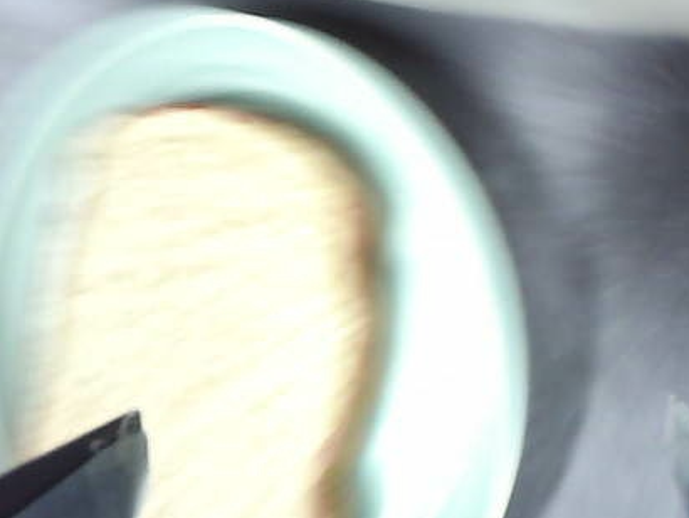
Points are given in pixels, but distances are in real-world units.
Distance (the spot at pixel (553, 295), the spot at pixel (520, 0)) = 0.074 meters
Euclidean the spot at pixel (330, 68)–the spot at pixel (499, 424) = 0.106 meters
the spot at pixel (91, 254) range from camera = 0.253 meters
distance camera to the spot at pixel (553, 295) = 0.194 meters
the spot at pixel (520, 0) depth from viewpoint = 0.185 meters
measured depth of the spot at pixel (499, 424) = 0.200 meters
